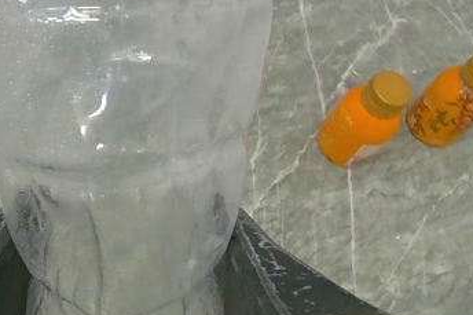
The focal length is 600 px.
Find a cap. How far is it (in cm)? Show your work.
Location: (388, 90)
Edges: (369, 111), (403, 77)
Span in pixels = √((403 - 369)² + (111 - 77)²) = 48 px
Real span ≈ 4.5 cm
Depth = focal length × real span / span in pixels = 600 × 4.5 / 48 = 56.2 cm
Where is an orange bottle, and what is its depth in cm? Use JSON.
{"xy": [457, 101], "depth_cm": 60.6}
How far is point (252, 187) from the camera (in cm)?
62.1
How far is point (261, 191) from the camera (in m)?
0.620
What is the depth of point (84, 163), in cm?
9.0
